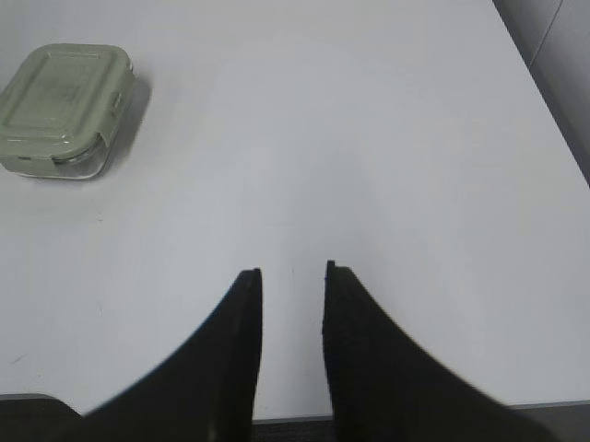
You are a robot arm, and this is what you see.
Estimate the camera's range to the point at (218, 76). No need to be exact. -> 49 cm
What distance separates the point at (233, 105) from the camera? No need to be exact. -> 47 cm
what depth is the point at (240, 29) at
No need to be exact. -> 54 cm
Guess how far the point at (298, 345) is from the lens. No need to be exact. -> 33 cm
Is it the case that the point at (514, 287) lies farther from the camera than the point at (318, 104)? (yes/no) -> no
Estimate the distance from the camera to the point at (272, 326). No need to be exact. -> 34 cm
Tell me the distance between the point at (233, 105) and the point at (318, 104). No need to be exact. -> 9 cm
